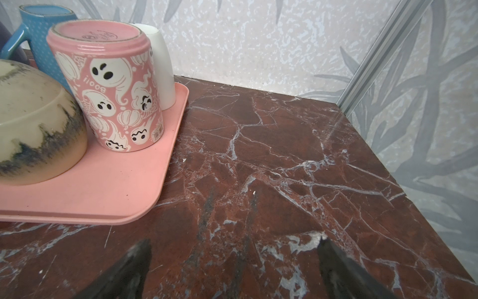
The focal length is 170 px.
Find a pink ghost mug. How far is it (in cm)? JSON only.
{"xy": [113, 90], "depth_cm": 16.6}
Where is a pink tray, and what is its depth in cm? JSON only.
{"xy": [103, 191], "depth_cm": 18.1}
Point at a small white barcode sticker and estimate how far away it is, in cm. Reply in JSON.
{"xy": [157, 135], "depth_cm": 23.5}
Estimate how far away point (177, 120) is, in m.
0.278
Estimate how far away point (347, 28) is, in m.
0.365
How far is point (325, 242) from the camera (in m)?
0.088
